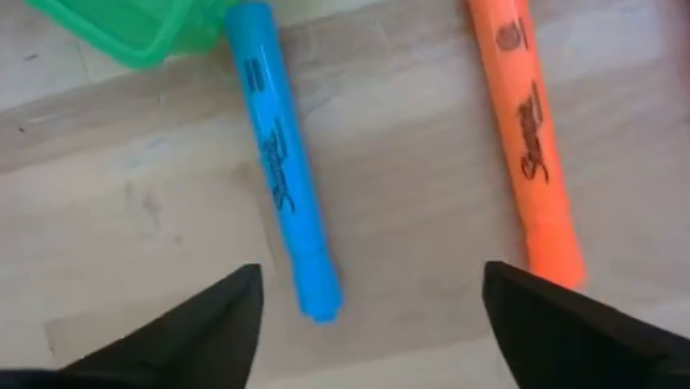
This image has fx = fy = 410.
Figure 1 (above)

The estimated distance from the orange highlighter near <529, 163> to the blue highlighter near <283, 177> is 90 mm.
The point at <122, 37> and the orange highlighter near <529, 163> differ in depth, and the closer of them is the point at <122, 37>.
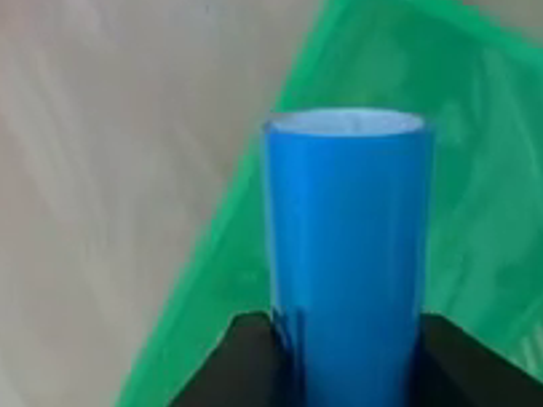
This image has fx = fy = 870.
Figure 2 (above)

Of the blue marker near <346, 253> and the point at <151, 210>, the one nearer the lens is the blue marker near <346, 253>.
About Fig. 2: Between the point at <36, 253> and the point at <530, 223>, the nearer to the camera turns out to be the point at <530, 223>.
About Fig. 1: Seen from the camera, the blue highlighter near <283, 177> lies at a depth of 156 mm.
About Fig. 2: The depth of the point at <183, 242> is 284 mm.
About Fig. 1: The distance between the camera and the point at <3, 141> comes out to 177 mm.
